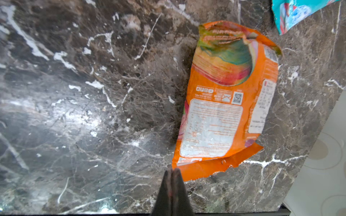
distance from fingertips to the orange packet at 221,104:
0.075 meters
